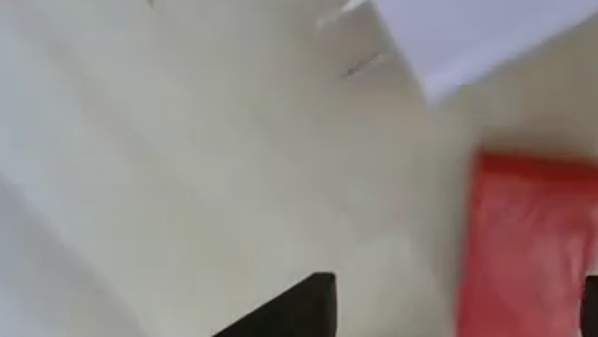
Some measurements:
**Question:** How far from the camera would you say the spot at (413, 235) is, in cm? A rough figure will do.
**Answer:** 17 centimeters

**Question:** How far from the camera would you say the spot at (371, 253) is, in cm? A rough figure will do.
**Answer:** 17 centimeters

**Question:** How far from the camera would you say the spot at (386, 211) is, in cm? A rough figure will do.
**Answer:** 17 centimeters

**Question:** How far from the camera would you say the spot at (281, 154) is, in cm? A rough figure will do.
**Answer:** 17 centimeters

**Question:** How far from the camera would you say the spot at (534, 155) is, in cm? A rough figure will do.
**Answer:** 15 centimeters

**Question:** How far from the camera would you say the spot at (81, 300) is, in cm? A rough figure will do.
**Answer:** 21 centimeters

